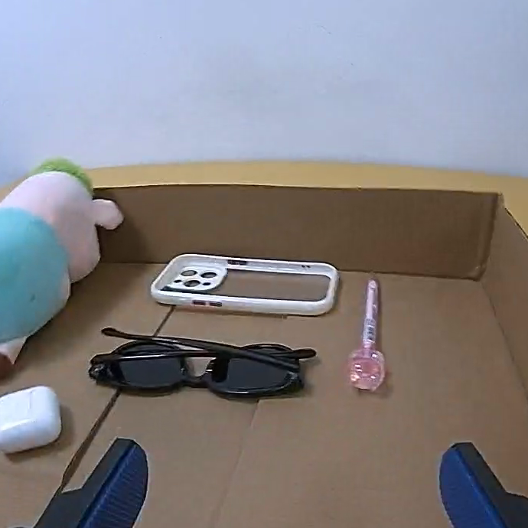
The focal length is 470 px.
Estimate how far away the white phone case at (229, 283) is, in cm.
39.5
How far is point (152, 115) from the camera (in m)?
0.861
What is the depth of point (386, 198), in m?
0.379
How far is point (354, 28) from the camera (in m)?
0.729
